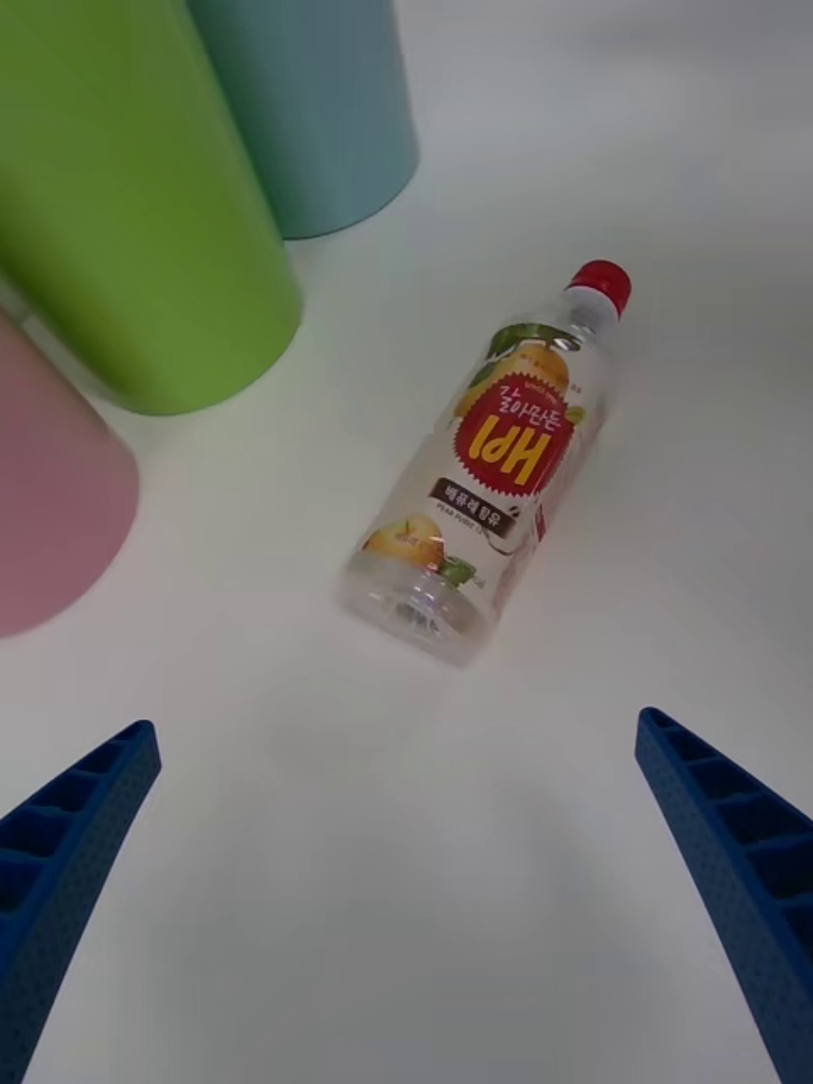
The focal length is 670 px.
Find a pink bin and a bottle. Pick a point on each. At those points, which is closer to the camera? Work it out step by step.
Pink bin: at (66, 495), depth ≈ 33.7 cm
Bottle: at (449, 547), depth ≈ 25.7 cm
Compare the depths: 25.7 < 33.7
Answer: bottle
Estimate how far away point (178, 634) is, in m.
0.342
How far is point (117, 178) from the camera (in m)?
0.290
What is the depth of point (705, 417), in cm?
32.1
